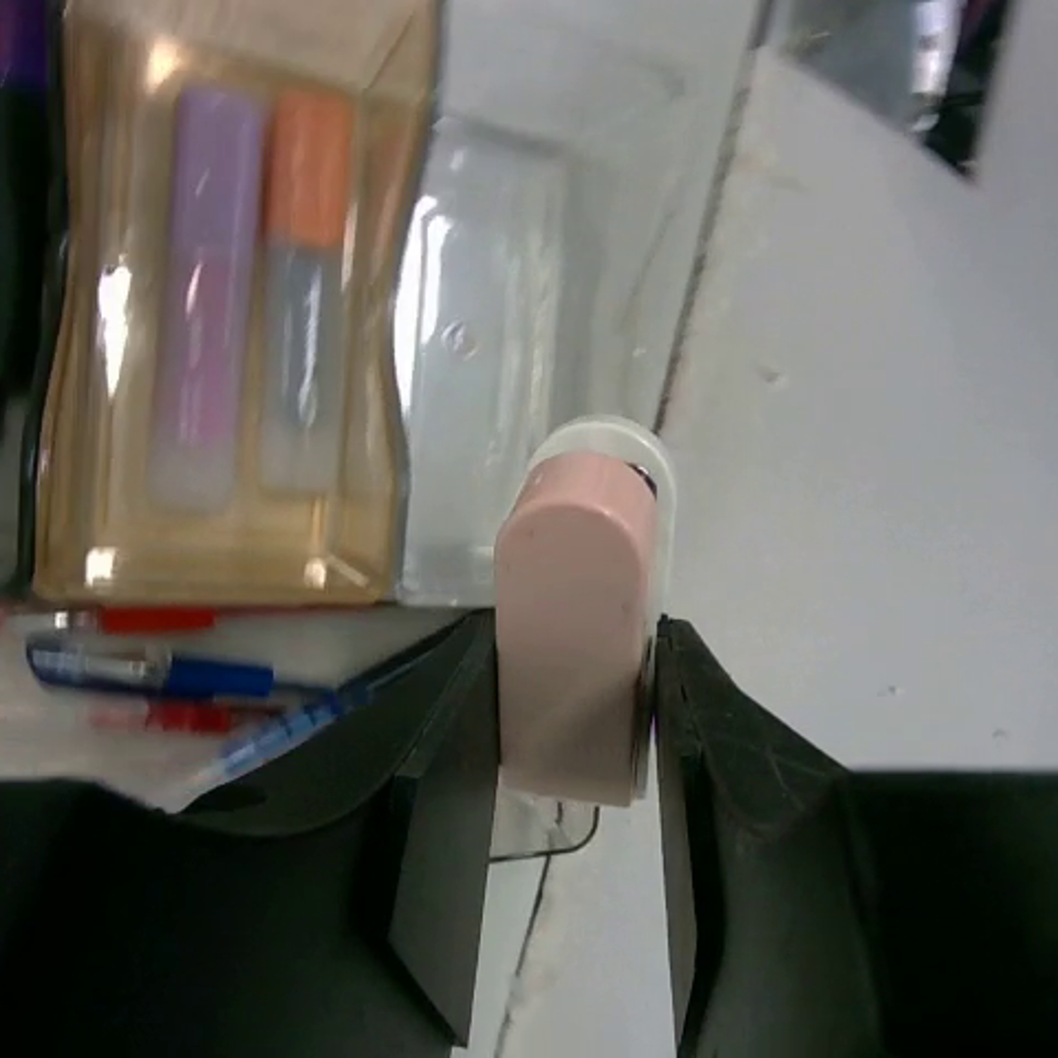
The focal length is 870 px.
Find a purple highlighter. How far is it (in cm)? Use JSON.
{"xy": [219, 122], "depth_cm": 23.9}
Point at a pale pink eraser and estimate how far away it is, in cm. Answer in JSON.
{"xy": [576, 534], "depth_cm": 11.8}
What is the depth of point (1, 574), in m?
0.234
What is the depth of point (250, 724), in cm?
26.5
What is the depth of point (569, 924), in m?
0.327
